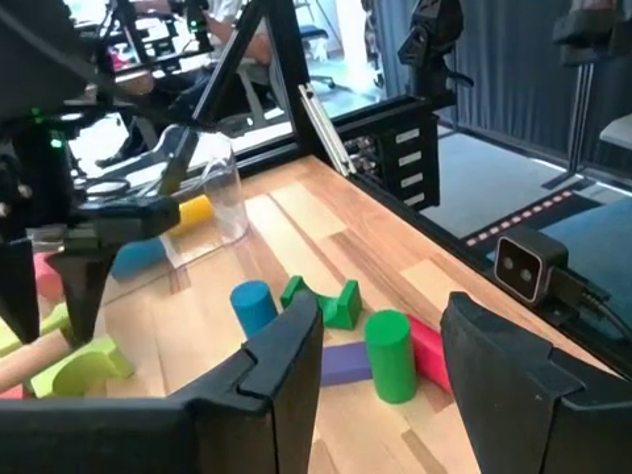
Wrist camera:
Operator: Judging from the image, how far is the blue cylinder at [253, 307] from the upright green cylinder at [391, 354]? Report lengths in mm. Roughly is fine.
Robot: 106
Operator: What's the camera depth reading for the blue cylinder at [253, 307]? Report lengths in mm. Roughly is fine.
Robot: 307
Operator: What is the distance between the camera and the upright green cylinder at [391, 354]? Report lengths in mm. Roughly is fine.
Robot: 254
Operator: how far away is pixel [424, 244] from pixel [350, 375]
Report lengths in mm. Roughly is fine.
Robot: 173
Operator: How far apart, point to point, are pixel [149, 129] and pixel [294, 454]? Report lengths in mm. Roughly is fine.
Robot: 2036
Operator: Is pixel [350, 375] set back farther from the camera than pixel [149, 129]?
Robot: no
Operator: Distance between pixel [221, 184] and pixel [80, 62] please
Report lengths in mm. Roughly is fine.
Robot: 285
